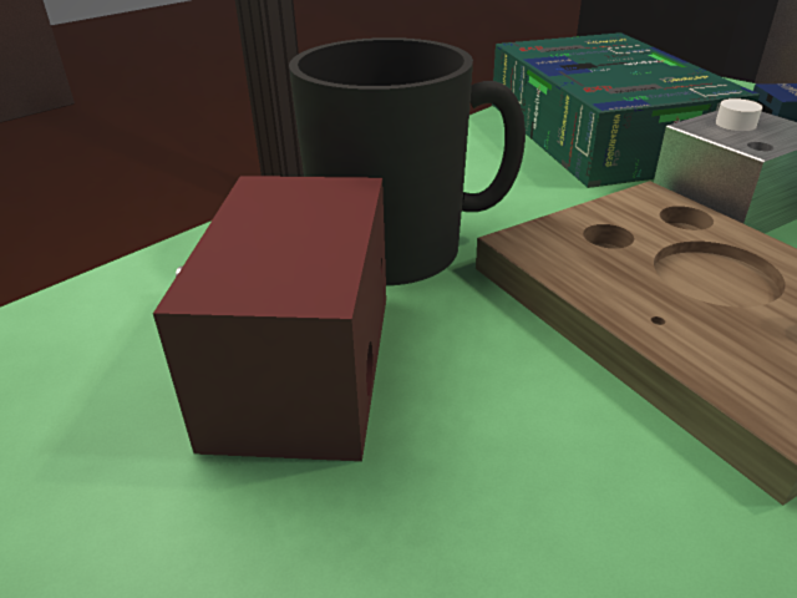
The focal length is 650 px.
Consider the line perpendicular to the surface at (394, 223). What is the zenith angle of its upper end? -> approximately 88 deg
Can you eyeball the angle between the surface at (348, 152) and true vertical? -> approximately 2 deg
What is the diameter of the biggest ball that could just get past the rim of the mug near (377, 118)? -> approximately 74 millimeters
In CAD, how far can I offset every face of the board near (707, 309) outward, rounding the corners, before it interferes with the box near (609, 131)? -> approximately 34 millimeters
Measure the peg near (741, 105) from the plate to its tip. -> approximately 10 millimeters
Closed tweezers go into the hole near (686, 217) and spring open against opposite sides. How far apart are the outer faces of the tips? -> approximately 26 millimeters
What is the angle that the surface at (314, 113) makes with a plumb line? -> approximately 1 deg
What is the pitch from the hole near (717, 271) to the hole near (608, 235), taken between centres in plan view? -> approximately 51 millimeters
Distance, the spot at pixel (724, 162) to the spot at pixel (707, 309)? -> approximately 106 millimeters
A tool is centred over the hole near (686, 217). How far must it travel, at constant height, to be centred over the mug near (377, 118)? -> approximately 151 millimeters
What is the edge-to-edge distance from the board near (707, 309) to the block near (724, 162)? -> approximately 8 millimeters
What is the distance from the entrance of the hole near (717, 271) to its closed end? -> approximately 6 millimeters
